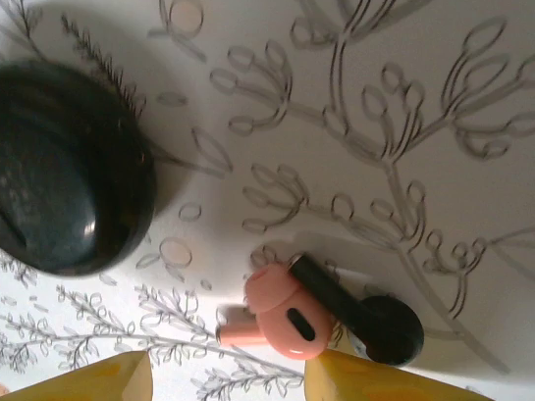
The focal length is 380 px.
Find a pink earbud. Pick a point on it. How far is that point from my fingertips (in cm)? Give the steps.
Where the fingertips would meet: at (228, 367), depth ≈ 9.3 cm
Pink earbud: at (292, 322), depth ≈ 8.6 cm
Ahead = object depth - fingertip depth = 8.6 - 9.3 = -0.7 cm
Right of the fingertips ≈ 1.4 cm
Down from the fingertips ≈ -1.3 cm
Total distance = √(ahead² + right² + down²) = √((-0.7)² + 1.4² + (-1.3)²) = 2.0 cm
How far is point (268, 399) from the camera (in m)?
0.117
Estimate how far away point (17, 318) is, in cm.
14.2
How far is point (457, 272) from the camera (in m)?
0.077
